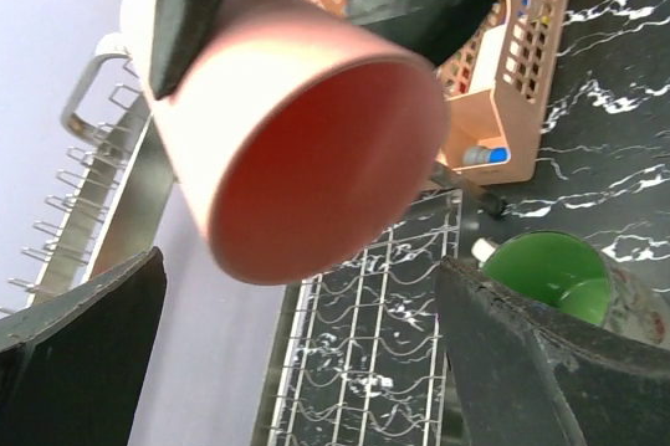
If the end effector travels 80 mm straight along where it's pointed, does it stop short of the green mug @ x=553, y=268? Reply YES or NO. YES.
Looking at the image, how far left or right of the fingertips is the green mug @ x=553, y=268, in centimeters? 20.6 to the right
